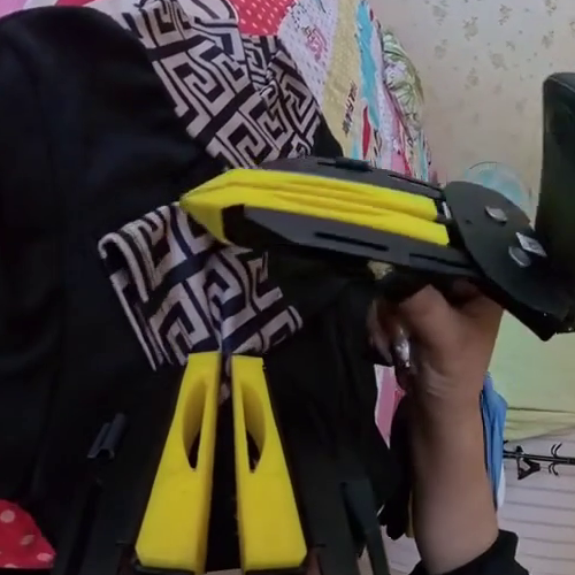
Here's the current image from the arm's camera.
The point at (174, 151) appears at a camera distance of 17.3cm.
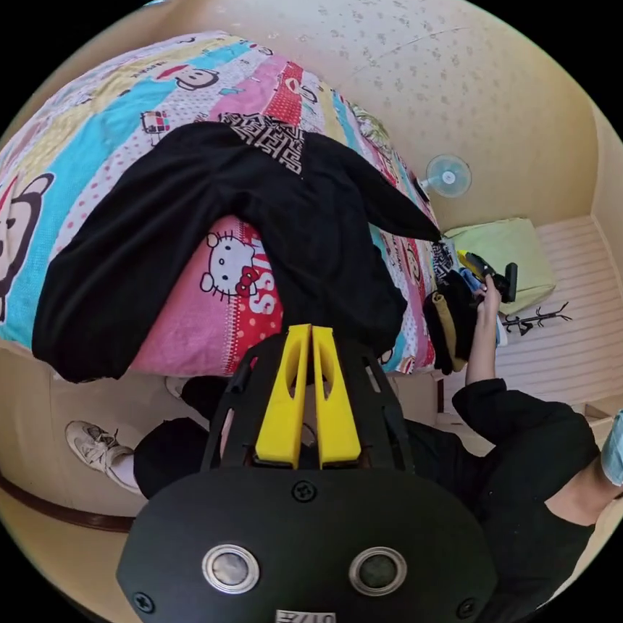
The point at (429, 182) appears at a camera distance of 127.6cm.
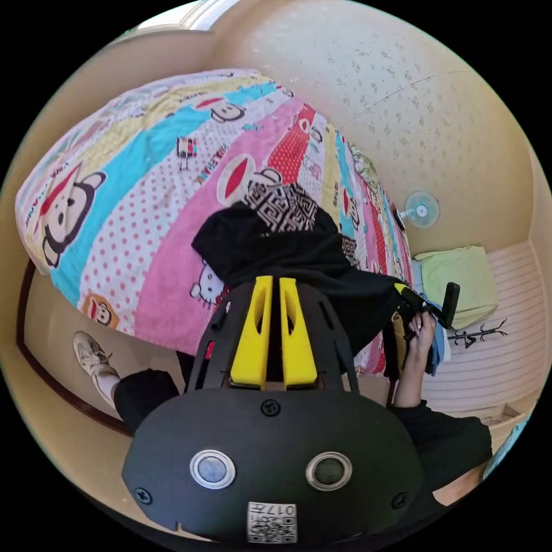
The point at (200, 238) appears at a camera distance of 24.4cm.
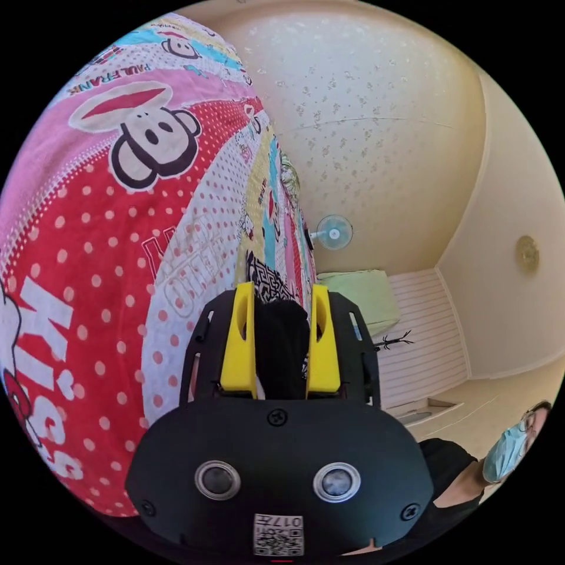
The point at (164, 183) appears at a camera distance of 11.6cm.
